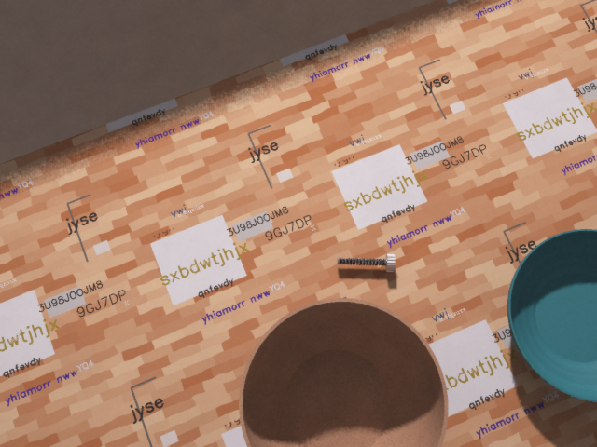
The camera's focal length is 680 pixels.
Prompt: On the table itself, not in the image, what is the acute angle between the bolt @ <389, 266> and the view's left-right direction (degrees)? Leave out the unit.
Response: 2

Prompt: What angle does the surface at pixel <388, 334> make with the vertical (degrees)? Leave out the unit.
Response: 22

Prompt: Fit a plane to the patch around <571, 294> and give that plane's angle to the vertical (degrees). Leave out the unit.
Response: 90

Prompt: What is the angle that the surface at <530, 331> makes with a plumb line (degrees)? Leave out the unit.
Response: 62

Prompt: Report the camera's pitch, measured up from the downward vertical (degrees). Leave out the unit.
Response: 15

